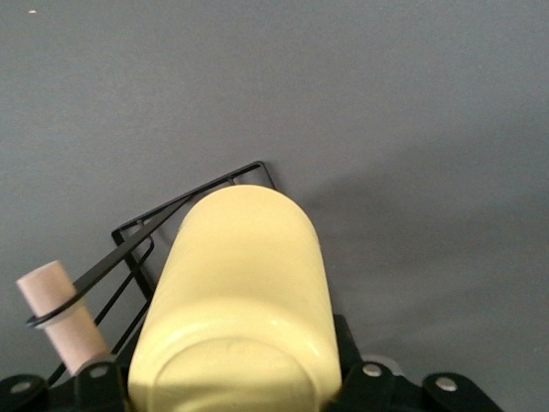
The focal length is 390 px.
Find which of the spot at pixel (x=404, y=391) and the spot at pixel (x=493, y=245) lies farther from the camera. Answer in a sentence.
Of the spot at pixel (x=404, y=391) and the spot at pixel (x=493, y=245), the one sitting further away is the spot at pixel (x=493, y=245).
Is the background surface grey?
Yes, the background surface is grey.
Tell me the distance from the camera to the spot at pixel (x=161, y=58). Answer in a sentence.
The spot at pixel (x=161, y=58) sits 11.0 inches from the camera.
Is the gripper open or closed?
Open, around the yellow object
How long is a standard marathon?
About 42.2 kilometres
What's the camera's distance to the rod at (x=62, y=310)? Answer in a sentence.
Seen from the camera, the rod at (x=62, y=310) lies at a depth of 5.0 inches.
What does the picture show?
A pale yellow cup-like object sits at a black gripper, with a black wire rack and a light pinkish cylinder beside it on a grey surface.
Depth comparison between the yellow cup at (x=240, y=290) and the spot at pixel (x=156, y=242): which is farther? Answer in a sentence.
Between the yellow cup at (x=240, y=290) and the spot at pixel (x=156, y=242), the more distant from the lens is the spot at pixel (x=156, y=242).
